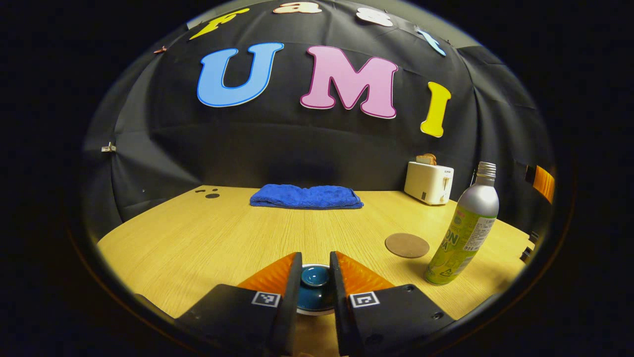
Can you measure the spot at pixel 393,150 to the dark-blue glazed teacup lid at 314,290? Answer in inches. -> 26
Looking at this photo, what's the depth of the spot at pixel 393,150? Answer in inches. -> 25
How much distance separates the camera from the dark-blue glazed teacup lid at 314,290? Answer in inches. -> 4
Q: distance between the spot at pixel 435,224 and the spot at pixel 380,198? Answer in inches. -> 11
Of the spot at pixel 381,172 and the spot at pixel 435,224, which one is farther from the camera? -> spot at pixel 381,172
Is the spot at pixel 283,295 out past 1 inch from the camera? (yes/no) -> Yes
